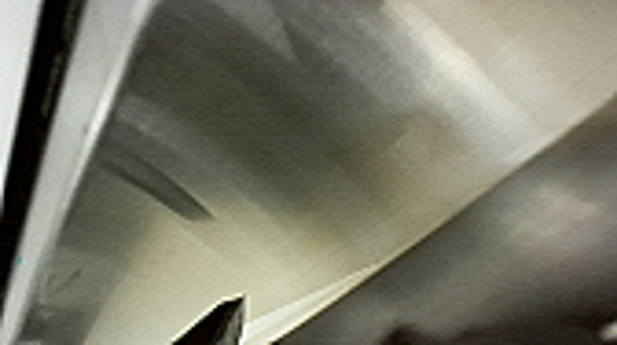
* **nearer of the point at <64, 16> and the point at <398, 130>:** point at <64, 16>
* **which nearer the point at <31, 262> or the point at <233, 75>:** point at <233, 75>
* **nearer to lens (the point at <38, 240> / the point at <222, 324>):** point at <222, 324>
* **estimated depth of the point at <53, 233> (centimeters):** 19.9
